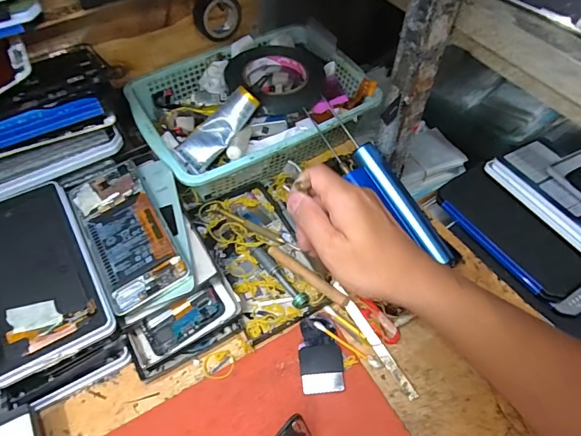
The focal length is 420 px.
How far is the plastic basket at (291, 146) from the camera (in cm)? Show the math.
Edges: (149, 146), (361, 70)
Real size ≈ 28.0 cm
Size in the image = √((361 - 149)² + (146 - 70)²) = 225 px
Distance from the camera = focal length × real size / size in the image = 420 × 28.0 / 225 = 52.3 cm
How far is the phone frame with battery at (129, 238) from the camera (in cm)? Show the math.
Edges: (108, 168), (158, 295)
Real size ≈ 13.3 cm
Size in the image = √((158 - 108)² + (295 - 168)²) = 136 px
Distance from the camera = focal length × real size / size in the image = 420 × 13.3 / 136 = 41.1 cm
